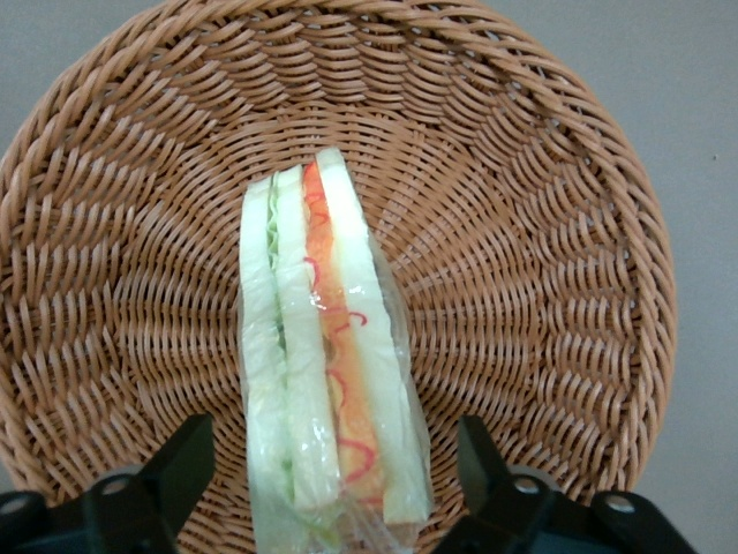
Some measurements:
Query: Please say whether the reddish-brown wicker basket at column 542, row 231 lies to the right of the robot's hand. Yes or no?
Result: yes
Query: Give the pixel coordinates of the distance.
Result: no distance in view
